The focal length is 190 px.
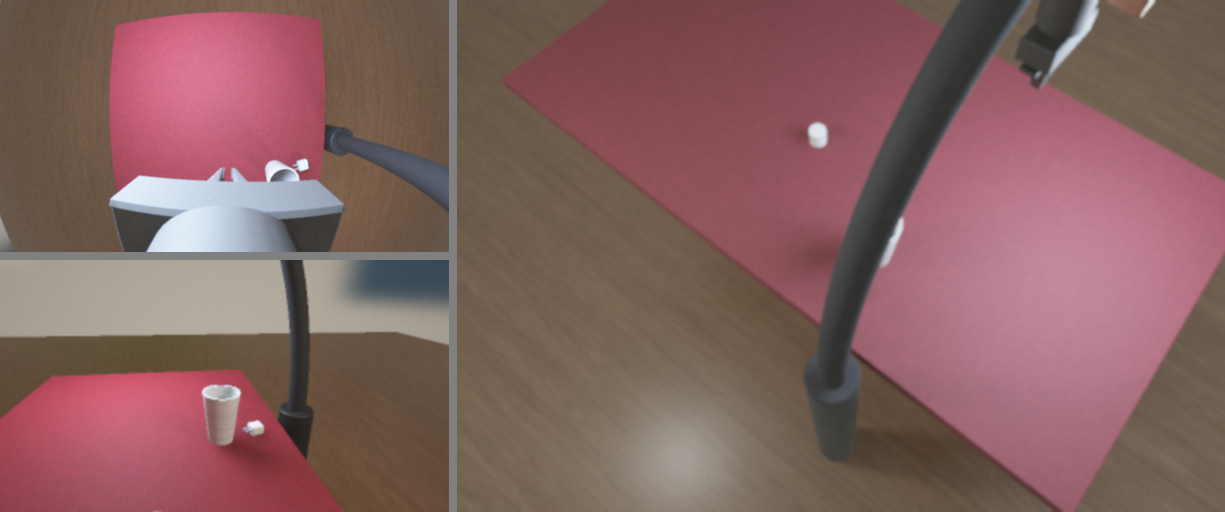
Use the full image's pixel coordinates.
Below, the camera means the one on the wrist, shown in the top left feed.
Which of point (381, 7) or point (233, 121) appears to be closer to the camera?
point (233, 121)

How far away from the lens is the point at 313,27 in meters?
0.504

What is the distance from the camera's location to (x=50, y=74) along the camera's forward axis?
1.229 m

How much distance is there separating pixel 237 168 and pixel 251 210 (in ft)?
1.670

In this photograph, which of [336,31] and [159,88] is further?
[336,31]

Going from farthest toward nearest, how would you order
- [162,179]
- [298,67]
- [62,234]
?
[62,234], [298,67], [162,179]

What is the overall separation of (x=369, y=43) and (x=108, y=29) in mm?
2024

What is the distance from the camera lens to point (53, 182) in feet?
4.306

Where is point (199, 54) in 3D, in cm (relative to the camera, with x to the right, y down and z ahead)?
(-7.1, -20.8, 52.8)

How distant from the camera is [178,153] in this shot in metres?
0.554

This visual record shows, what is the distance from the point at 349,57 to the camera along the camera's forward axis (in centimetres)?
111.6

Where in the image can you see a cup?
(281, 173)

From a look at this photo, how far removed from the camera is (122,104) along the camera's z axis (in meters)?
0.550

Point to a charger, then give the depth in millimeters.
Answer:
(301, 165), 518 millimeters

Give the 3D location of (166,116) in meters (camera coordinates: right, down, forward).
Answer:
(-0.170, -0.026, 0.547)

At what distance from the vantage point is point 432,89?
1.075 meters

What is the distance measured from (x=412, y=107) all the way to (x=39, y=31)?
374.3 centimetres

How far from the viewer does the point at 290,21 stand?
0.507 metres

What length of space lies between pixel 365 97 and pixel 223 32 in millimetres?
1195
